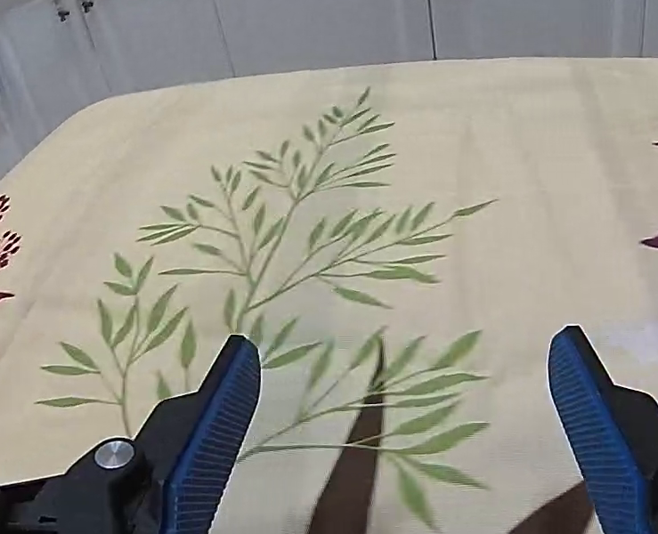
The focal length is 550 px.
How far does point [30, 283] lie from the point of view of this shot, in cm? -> 27.4 cm
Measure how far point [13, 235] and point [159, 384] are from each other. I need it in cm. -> 19.0 cm
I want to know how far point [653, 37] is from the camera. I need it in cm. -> 91.2 cm
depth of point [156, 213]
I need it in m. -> 0.297 m
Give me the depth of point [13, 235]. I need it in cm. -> 31.8 cm
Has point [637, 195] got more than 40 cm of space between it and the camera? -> no
